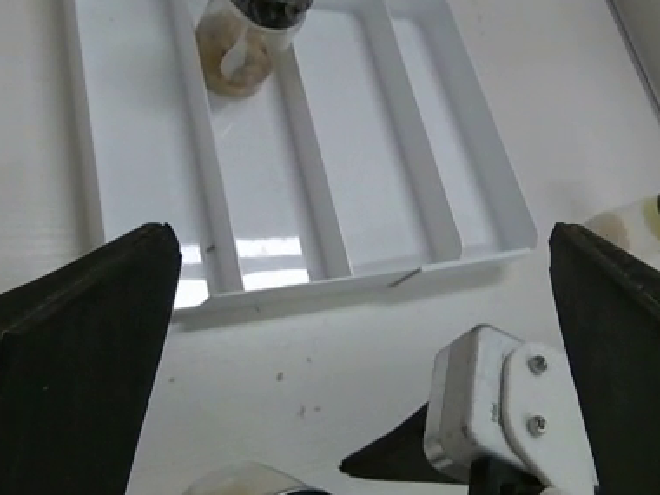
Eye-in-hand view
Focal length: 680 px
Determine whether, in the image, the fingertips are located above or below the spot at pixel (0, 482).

above

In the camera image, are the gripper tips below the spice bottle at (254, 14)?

yes

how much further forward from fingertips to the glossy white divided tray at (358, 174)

25.9 cm

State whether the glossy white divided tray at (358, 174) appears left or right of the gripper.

left

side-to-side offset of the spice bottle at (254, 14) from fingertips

8.1 cm left

